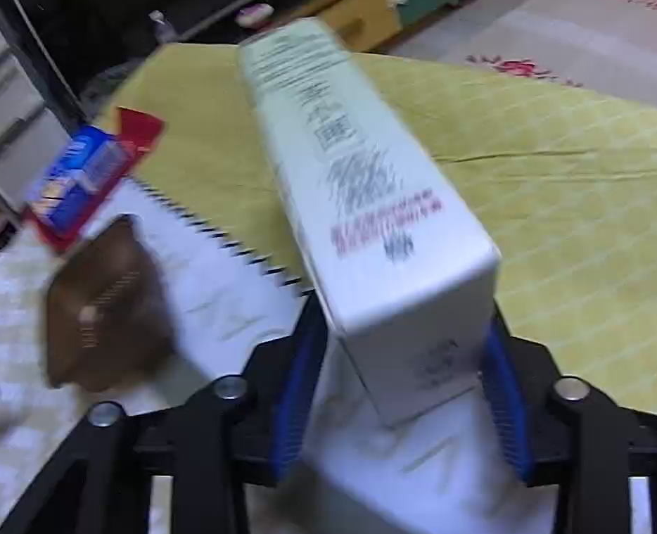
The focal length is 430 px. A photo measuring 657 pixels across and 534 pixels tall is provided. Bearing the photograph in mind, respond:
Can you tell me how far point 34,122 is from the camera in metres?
1.032

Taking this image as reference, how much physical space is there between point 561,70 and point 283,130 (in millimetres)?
1159

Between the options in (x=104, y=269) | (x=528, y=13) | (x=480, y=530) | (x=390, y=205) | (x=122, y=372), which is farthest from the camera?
(x=528, y=13)

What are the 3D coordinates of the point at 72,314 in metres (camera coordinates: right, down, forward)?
(-0.128, 0.028, 0.187)

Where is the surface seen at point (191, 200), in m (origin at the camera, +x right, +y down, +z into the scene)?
(-0.076, -0.035, 0.230)

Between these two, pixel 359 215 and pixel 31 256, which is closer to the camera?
pixel 359 215

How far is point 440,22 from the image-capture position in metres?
1.526

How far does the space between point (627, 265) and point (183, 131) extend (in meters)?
0.263

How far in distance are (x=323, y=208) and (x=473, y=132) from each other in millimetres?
104

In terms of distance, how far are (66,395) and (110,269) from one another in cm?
7.2

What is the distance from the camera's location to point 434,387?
112 mm

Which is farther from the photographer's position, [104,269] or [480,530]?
[104,269]

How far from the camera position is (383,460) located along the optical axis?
0.127 m

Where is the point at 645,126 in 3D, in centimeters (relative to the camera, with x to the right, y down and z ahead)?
(12.0, -5.0, 12.6)

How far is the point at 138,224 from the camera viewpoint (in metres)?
0.238

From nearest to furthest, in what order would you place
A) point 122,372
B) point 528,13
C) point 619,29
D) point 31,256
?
point 122,372 → point 31,256 → point 619,29 → point 528,13

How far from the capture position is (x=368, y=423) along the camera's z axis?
13.6cm

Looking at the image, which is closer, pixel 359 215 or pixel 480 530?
pixel 359 215

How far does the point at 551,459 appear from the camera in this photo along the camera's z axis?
0.063m

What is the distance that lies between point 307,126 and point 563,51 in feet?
4.097

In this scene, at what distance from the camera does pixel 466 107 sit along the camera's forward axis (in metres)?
0.166

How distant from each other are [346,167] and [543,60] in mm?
1212

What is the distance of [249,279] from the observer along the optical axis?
186 millimetres
